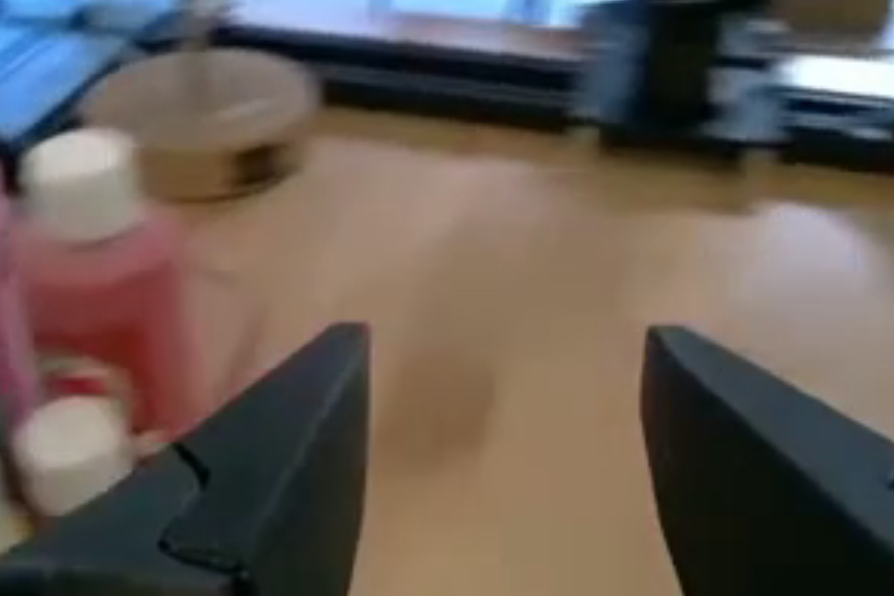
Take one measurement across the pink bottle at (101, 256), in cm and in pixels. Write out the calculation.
True size: about 7.9 cm
Opposite edges: (83, 130), (123, 398)
Size in pixels = sqrt((123 - 83)^2 + (398 - 130)^2) = 271 px
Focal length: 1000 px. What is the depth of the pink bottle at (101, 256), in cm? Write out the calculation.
Distance from the camera = focal length * true size / size in pixels = 1000 * 7.9 / 271 = 29.2 cm
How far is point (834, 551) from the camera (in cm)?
6.6
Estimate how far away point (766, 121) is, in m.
0.612
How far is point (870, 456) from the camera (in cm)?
7.4
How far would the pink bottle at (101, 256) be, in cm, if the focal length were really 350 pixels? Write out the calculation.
Distance from the camera = focal length * true size / size in pixels = 350 * 7.9 / 271 = 10.2 cm
